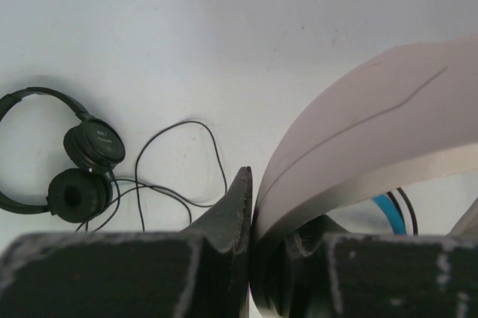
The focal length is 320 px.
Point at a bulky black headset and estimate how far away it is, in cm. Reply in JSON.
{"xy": [79, 194], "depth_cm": 38.9}
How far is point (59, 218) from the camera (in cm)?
42.0
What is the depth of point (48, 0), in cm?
43.6
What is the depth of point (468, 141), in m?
0.057
